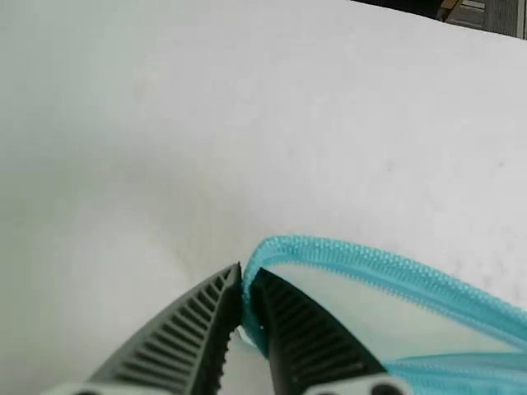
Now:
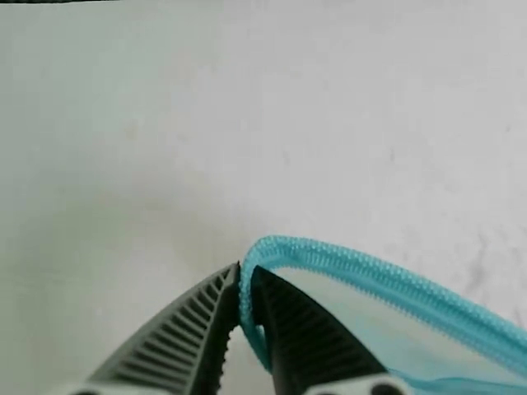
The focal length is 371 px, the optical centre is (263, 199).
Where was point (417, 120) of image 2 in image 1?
[417, 134]
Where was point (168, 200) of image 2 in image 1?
[158, 165]
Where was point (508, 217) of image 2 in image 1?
[483, 242]
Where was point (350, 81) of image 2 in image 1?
[360, 83]
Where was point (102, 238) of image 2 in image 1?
[82, 191]
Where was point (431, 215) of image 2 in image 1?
[413, 227]
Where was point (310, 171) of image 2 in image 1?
[306, 164]
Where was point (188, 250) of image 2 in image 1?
[170, 220]
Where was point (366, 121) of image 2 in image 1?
[368, 125]
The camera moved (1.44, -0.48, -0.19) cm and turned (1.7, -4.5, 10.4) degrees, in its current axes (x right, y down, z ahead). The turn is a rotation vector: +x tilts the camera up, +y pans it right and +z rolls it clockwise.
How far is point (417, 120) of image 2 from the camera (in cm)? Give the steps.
Match in image 1: (417, 134)
Lens distortion: small
With the camera's turn undone = (417, 134) rotated by (-1.7, 4.5, -10.4) degrees = (437, 113)
Parallax in x = 437 − 417 = 20 px
Pixels from centre = 437 − 263 = 174 px
Depth = (focal length × move right − pixels from centre × move ahead) ÷ parallax = (371 × 1.44 − 174 × (-0.19)) ÷ 20 = (534.24 − (-33.06)) ÷ 20 = 567.3 ÷ 20 = 28.4 cm
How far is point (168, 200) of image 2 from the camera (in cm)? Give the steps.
Match in image 1: (158, 165)
Lens distortion: small
With the camera's turn undone = (158, 165) rotated by (-1.7, 4.5, -10.4) degrees = (186, 193)
Parallax in x = 186 − 168 = 18 px
Pixels from centre = 186 − 263 = -77 px
Depth = (focal length × move right − pixels from centre × move ahead) ÷ parallax = (371 × 1.44 − (-77) × (-0.19)) ÷ 18 = (534.24 − 14.63) ÷ 18 = 519.61 ÷ 18 = 28.9 cm
